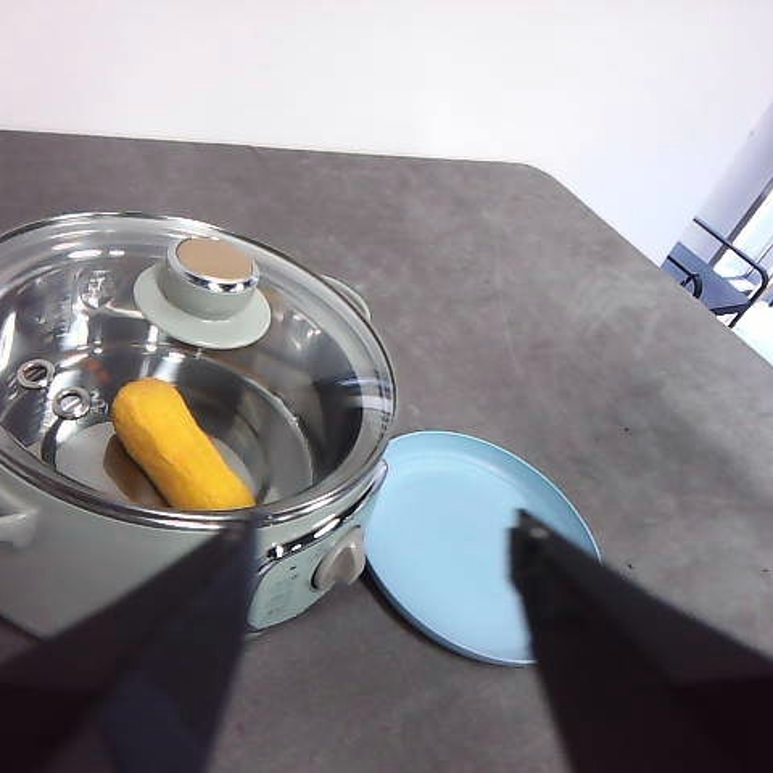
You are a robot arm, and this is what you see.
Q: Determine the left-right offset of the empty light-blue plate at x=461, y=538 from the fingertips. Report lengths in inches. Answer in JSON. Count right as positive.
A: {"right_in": 2}
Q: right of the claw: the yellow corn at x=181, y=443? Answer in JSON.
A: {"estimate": false}
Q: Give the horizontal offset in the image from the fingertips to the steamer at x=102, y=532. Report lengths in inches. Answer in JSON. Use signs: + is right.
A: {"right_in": -5}
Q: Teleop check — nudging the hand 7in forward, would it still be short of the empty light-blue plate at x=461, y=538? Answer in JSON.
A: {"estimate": true}
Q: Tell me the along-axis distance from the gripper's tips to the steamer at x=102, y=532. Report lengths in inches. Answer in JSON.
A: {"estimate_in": 6}
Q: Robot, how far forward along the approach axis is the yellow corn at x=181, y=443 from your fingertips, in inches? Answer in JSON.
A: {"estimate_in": 10}
